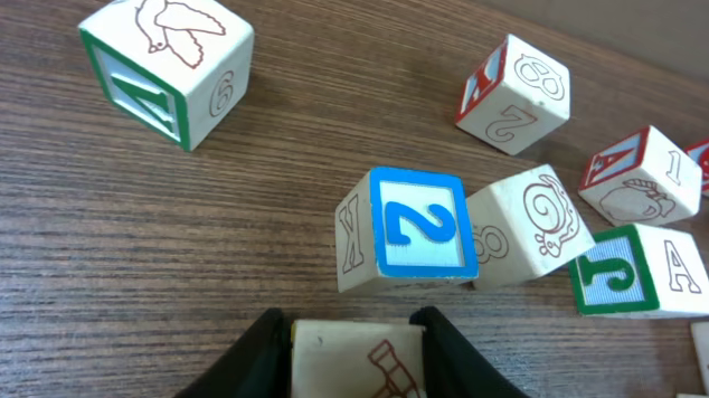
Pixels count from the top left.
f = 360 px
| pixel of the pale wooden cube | <353, 365> |
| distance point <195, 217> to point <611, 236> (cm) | 15.1 |
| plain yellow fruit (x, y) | No plain yellow fruit in this image. |
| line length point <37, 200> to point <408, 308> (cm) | 11.3 |
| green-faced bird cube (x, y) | <164, 64> |
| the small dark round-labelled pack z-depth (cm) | No small dark round-labelled pack visible. |
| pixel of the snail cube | <533, 227> |
